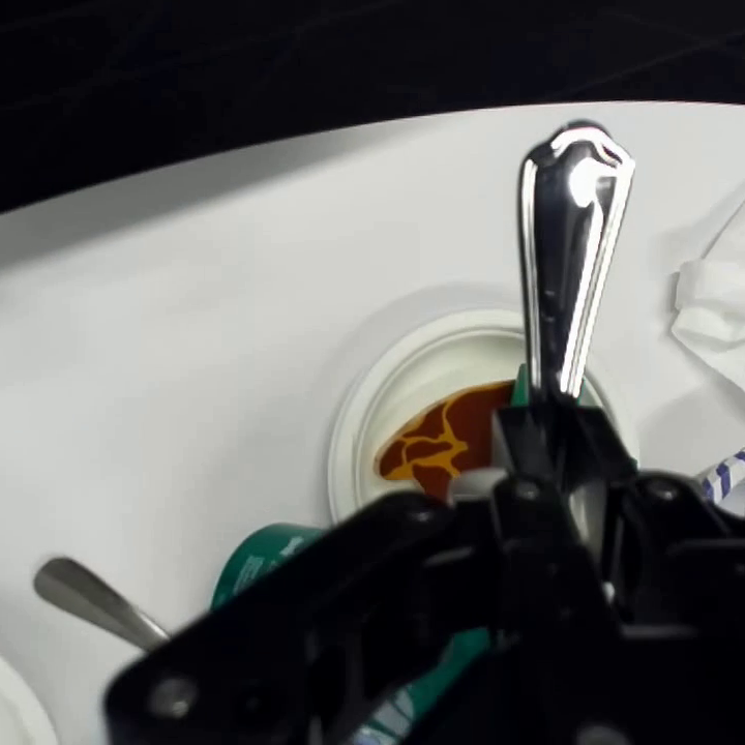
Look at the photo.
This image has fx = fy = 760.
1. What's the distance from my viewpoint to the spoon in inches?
Approximately 12.4 in.
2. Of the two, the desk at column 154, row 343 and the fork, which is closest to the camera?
The fork.
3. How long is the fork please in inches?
Approximately 2.1 in.
